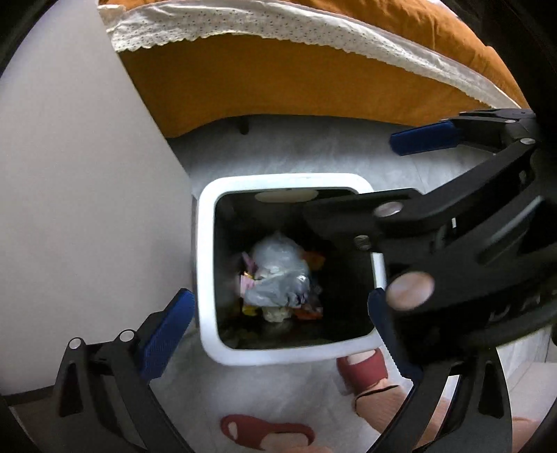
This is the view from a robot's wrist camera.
distance from camera to the surface at column 101, row 177: 6.1 inches
farther object (the white square trash bin at pixel column 205, row 265 | the surface at column 210, row 98): the surface at column 210, row 98
nearer the camera, the surface at column 158, row 219 or the surface at column 286, row 81: the surface at column 158, row 219
nearest pick (the surface at column 263, row 320, the surface at column 329, row 145): the surface at column 263, row 320
the surface at column 275, row 247 distance from lens: 16.8 inches
measured distance the surface at column 263, row 320 to the white square trash bin at pixel column 205, row 265: 10.1 inches
spatial distance the surface at column 158, row 219 to the surface at column 275, row 247: 9.0 inches
point-to-point distance the surface at column 286, row 81–the surface at column 329, row 145: 11.2 inches
